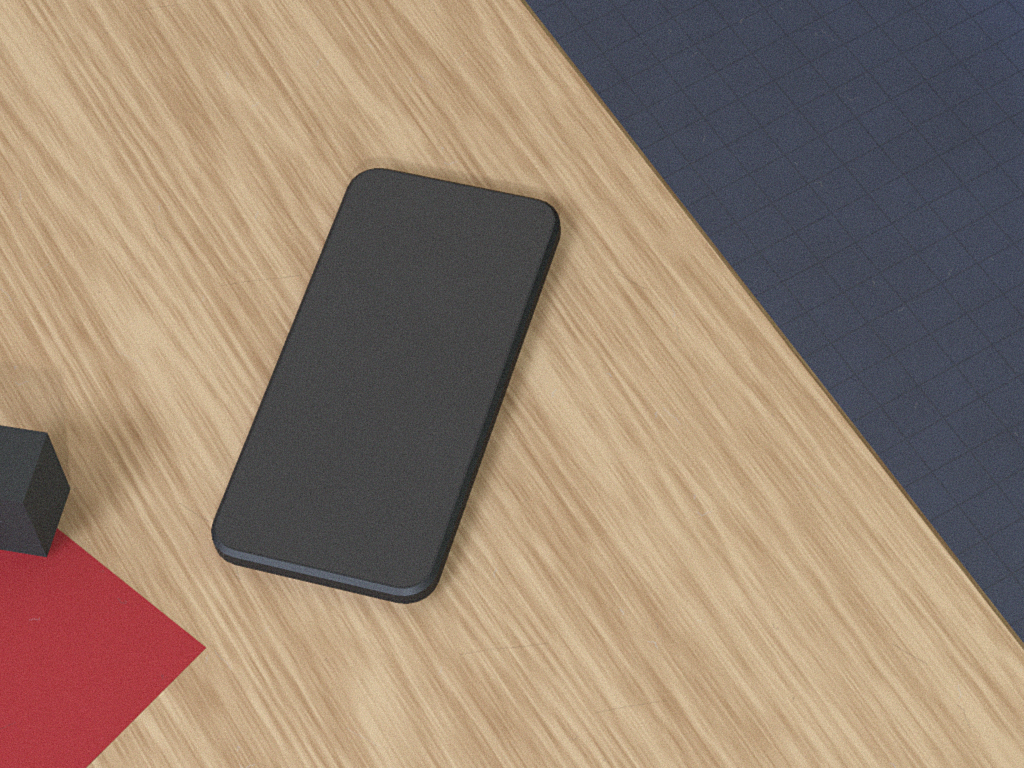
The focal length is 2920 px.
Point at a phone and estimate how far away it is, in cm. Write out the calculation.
Position in the image: (388, 386)
Edge pixels: (284, 345), (495, 420)
Span in pixels = √((495 - 284)² + (420 - 345)²) = 224 px
True span ≈ 7.0 cm
Distance = focal length × true span / span in pixels = 2920 × 7.0 / 224 = 91.2 cm
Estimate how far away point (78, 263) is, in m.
0.917
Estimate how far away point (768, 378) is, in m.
0.874
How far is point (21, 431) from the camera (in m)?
0.846
